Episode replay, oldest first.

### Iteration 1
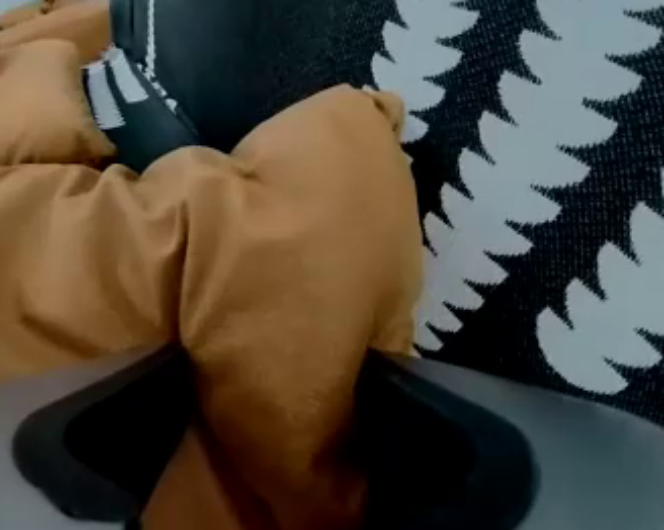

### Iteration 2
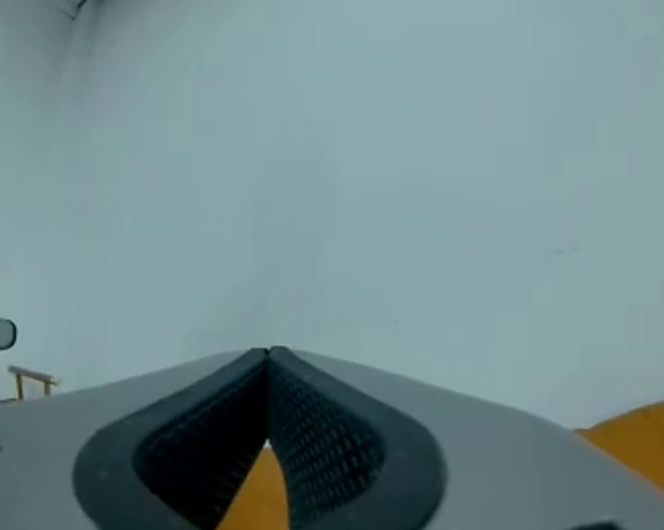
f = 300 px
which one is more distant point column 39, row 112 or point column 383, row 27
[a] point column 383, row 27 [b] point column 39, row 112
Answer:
[b]
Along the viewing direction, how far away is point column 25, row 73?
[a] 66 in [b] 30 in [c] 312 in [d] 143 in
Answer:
[b]
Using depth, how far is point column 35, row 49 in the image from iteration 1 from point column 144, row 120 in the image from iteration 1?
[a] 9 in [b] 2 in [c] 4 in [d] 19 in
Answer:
[a]
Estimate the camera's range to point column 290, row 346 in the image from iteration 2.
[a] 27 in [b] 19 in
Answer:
[a]
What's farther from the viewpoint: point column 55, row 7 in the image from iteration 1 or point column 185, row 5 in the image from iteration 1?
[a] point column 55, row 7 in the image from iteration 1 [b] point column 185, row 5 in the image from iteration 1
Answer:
[a]
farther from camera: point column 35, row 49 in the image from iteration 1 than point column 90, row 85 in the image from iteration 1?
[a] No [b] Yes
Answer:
[a]
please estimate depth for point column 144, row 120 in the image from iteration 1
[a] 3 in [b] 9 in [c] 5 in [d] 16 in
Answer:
[d]
